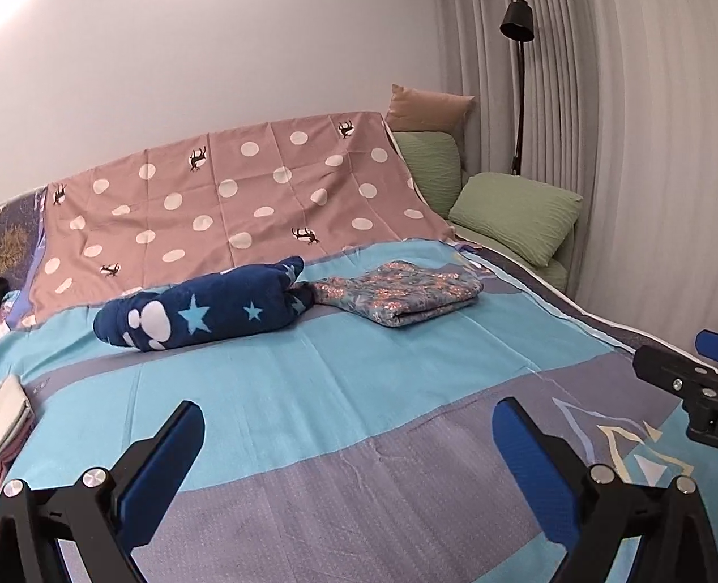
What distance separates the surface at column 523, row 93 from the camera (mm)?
1146

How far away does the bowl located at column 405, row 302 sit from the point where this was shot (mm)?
Bowl not visible.

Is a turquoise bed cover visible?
Yep.

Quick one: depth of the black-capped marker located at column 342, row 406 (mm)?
Not found.

